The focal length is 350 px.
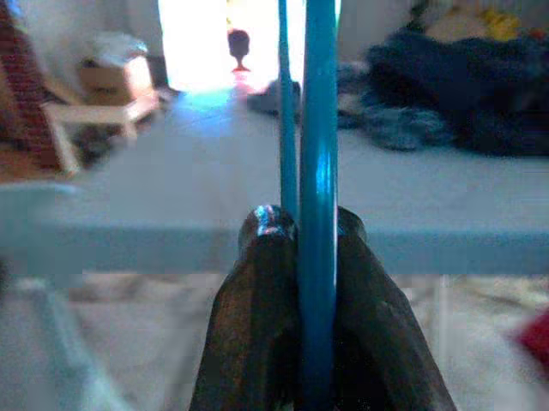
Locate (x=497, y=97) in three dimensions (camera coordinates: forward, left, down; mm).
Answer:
(376, -241, -117)

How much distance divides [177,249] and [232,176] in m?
0.089

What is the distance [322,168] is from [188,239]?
216 mm

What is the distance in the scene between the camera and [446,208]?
28.8 cm

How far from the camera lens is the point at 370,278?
6.3 cm

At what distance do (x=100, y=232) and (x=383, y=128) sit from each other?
1.053 feet

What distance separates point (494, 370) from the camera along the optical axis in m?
0.974

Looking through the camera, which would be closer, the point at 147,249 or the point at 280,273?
the point at 280,273

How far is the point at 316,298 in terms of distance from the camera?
2.39 inches

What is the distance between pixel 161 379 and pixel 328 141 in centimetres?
103.0

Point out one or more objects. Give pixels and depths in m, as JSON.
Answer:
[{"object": "blue rod", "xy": [319, 170], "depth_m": 0.063}]

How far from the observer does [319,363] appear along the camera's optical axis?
0.060 m

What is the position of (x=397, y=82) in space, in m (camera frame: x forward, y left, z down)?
(0.421, -0.148, -0.149)

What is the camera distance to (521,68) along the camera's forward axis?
1.181 ft

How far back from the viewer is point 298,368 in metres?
0.061

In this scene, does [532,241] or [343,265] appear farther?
[532,241]

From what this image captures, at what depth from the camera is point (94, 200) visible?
0.283m

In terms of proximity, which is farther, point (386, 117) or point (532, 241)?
point (386, 117)
